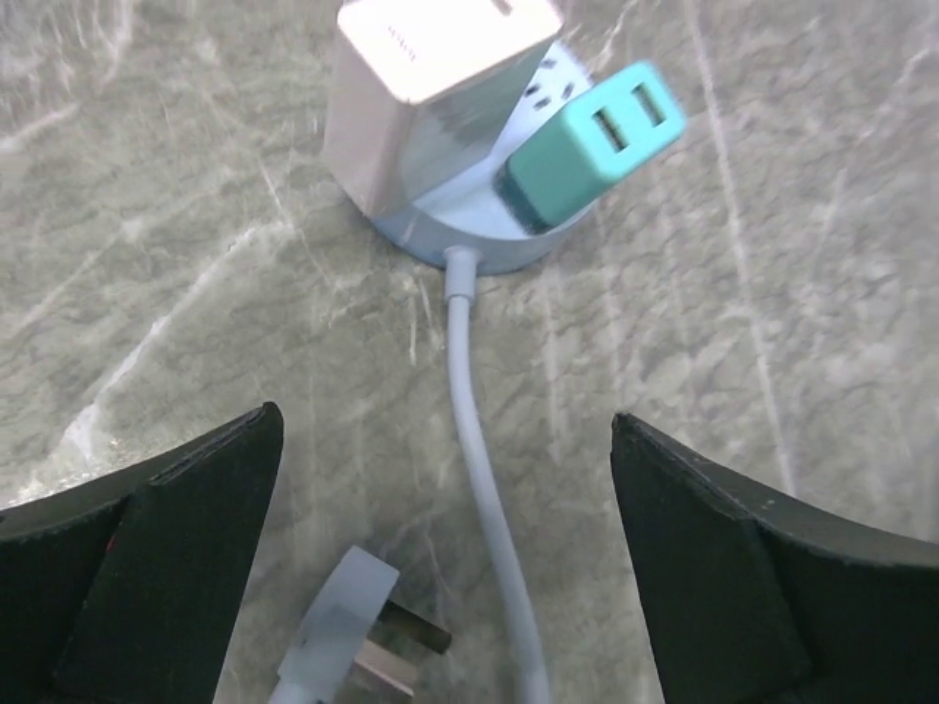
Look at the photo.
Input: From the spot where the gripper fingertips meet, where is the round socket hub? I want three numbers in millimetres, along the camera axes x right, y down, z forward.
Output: [12, -53, 51]
